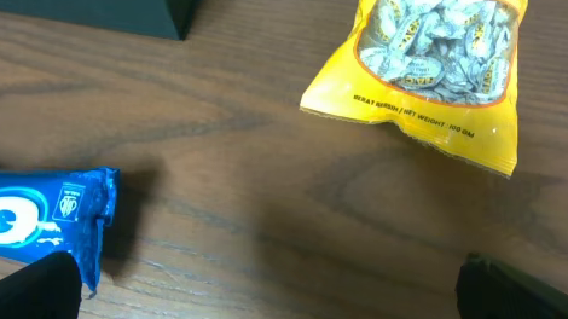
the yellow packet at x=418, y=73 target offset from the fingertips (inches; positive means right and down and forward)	3.0, -0.7, 4.9
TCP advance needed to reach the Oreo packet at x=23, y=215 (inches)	2.6
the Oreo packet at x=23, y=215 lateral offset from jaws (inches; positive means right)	-4.1
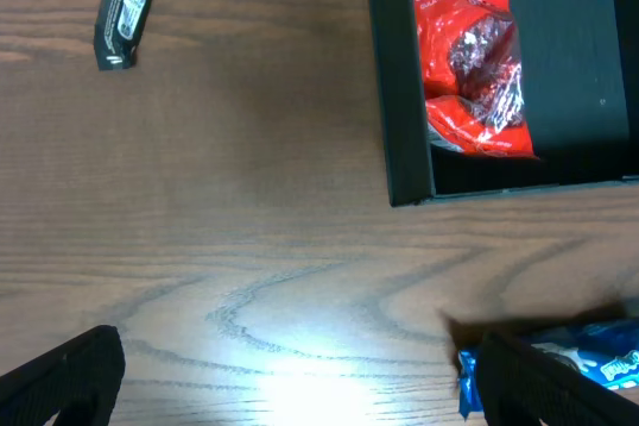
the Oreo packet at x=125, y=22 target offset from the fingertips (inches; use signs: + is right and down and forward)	-4.9, -2.9, 9.6
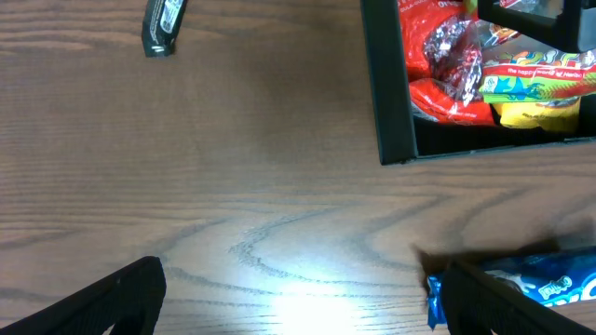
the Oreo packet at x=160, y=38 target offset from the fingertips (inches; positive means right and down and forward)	-5.1, -2.3, 9.3
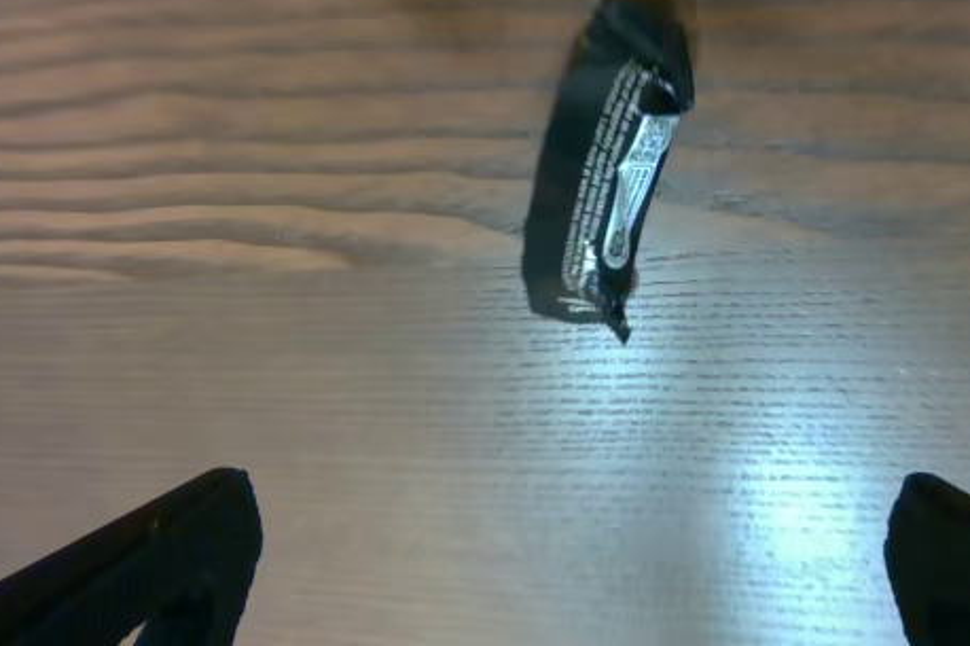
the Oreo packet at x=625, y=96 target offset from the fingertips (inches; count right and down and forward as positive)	0.5, -1.5, 3.3
